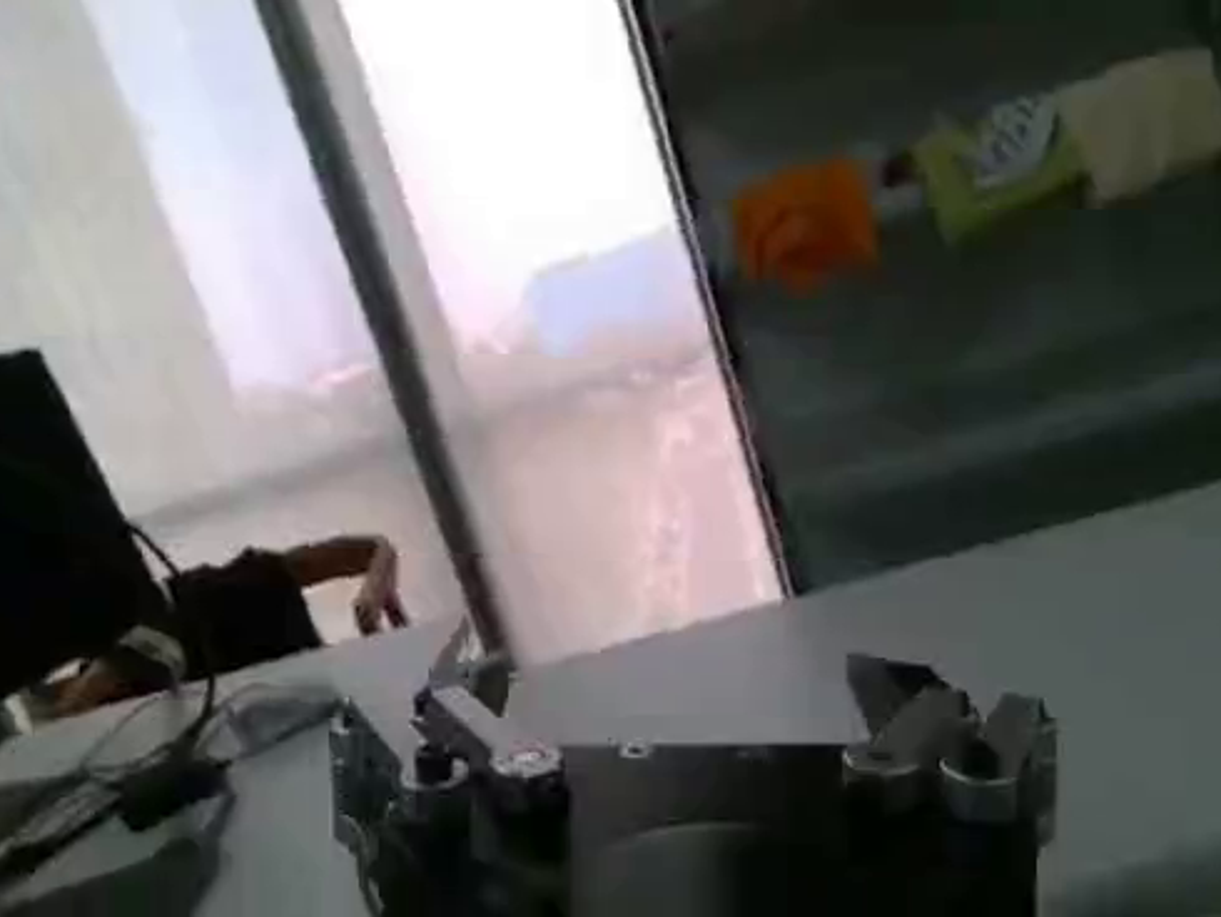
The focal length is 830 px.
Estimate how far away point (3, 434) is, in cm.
83.0
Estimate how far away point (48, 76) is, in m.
1.755
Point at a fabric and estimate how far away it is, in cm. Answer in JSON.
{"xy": [1144, 115], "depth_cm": 105.1}
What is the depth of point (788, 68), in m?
1.427
